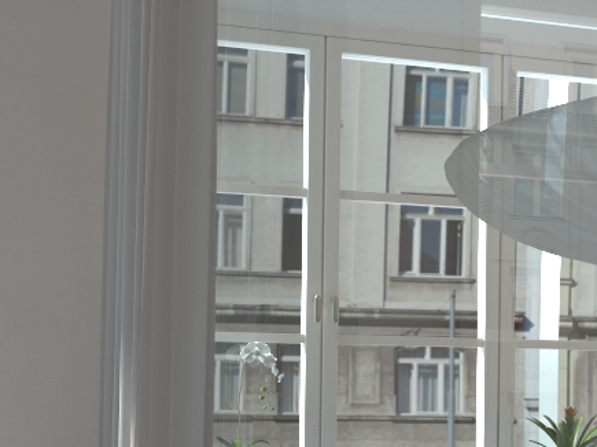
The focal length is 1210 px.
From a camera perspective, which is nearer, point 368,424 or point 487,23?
point 487,23

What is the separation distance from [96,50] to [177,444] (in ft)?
6.63

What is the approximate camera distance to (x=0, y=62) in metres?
3.37

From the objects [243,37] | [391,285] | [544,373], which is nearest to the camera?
[544,373]

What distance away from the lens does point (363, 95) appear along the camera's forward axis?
44.0 inches

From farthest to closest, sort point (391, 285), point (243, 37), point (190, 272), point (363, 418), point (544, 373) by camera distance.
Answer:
point (243, 37) > point (190, 272) > point (363, 418) > point (391, 285) > point (544, 373)

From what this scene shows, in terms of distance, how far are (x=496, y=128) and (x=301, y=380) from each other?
62 centimetres

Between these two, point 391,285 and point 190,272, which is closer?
point 391,285

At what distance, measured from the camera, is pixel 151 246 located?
1640mm

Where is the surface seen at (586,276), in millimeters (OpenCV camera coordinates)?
(151, 27, 628)

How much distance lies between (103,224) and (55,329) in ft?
1.12

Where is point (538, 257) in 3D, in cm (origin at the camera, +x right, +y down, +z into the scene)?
(14, 2, 69)

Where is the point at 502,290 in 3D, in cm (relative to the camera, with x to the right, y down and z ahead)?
(13, 4, 75)

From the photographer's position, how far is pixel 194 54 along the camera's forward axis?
1.66 metres

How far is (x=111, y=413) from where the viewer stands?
2764 millimetres

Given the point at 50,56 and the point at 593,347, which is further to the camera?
the point at 50,56

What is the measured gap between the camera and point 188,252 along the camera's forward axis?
162 cm

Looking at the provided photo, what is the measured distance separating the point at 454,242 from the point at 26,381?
2.60 meters

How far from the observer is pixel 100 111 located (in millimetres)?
3407

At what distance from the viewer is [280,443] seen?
4.70 ft

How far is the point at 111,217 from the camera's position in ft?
9.27

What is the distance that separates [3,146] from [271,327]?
199cm

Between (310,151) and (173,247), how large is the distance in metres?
0.36
